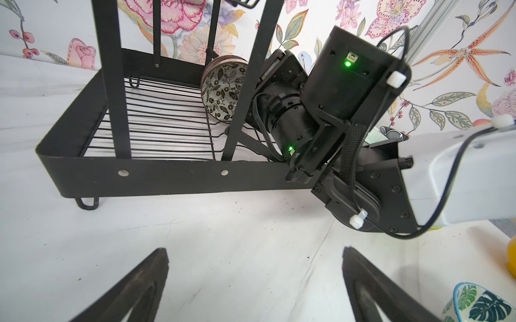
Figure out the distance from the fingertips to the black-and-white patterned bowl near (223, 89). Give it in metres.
The black-and-white patterned bowl near (223, 89) lies roughly 0.282 metres from the fingertips.

